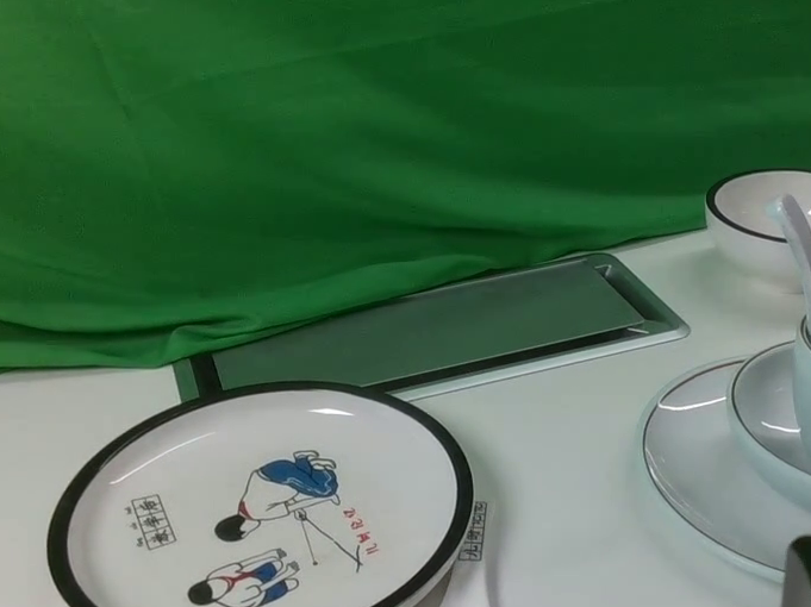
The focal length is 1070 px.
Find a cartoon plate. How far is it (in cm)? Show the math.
Position in the image: (257, 529)
Endpoints: (53, 581), (470, 474)
Size in the image = sqrt((470 - 53)^2 + (581 - 474)^2) = 431 px
Real size ≈ 18.5 cm
Depth = focal length * real size / size in the image = 1070 * 18.5 / 431 = 45.9 cm
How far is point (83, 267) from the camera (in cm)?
62.2
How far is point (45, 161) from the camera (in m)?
0.590
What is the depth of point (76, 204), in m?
0.606
